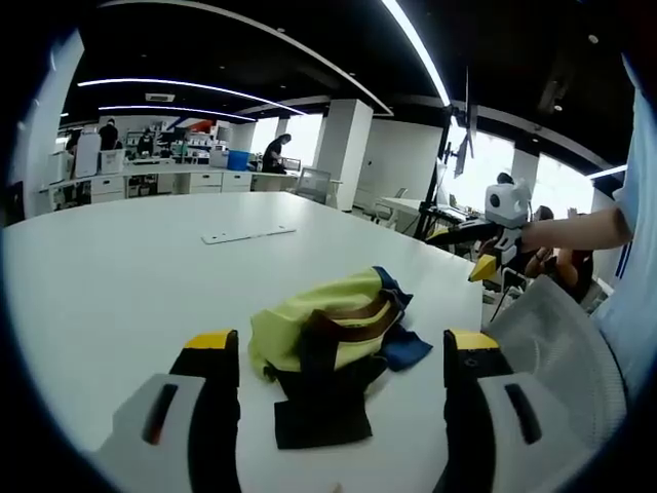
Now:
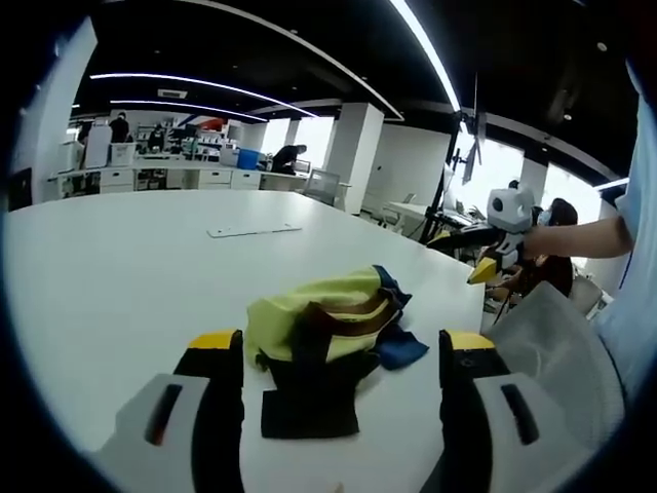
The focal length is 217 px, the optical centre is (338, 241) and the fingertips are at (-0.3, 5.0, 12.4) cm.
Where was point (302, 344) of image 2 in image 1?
[309, 353]
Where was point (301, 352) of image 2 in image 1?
[309, 361]
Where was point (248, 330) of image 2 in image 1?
[253, 341]
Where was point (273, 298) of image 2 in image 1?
[276, 308]
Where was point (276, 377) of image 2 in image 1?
[286, 388]
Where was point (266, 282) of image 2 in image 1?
[265, 287]
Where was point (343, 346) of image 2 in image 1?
[350, 353]
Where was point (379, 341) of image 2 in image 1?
[384, 343]
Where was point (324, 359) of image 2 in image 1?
[333, 367]
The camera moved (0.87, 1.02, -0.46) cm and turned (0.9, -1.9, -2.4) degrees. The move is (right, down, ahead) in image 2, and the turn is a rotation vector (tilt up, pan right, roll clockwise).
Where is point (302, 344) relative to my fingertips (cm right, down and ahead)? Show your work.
In image 1: (309, 353)
Lens distortion: too large to triangulate
Depth ≈ 19.6 cm
Right of the camera ≈ -3.6 cm
Down from the camera ≈ 10.2 cm
From the fingertips = (right, down, depth) - fingertips = (-3.6, 10.2, 19.6) - (-0.3, 5.0, 12.4) = (-3.3, 5.2, 7.2) cm
Between the fingers? no
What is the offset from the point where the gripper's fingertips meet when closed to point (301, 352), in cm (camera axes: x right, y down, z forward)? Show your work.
In image 1: (309, 361)
Lens distortion: too large to triangulate
Depth ≈ 18.7 cm
Right of the camera ≈ -3.6 cm
Down from the camera ≈ 10.6 cm
From the fingertips = (right, down, depth) - fingertips = (-3.6, 10.6, 18.7) - (-0.3, 5.0, 12.4) = (-3.3, 5.6, 6.3) cm
Between the fingers? no
